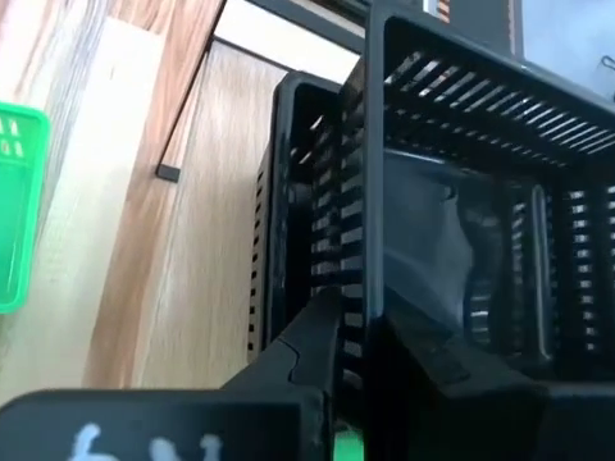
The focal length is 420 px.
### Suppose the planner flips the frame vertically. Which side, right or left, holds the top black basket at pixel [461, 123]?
Right.

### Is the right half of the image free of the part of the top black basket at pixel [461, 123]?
No.

